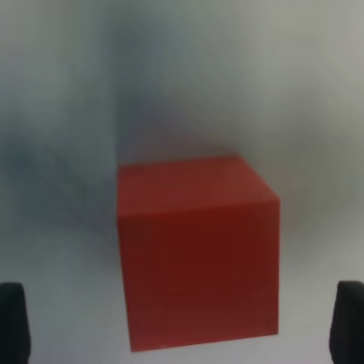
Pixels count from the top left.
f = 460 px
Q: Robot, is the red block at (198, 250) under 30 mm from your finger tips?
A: Yes.
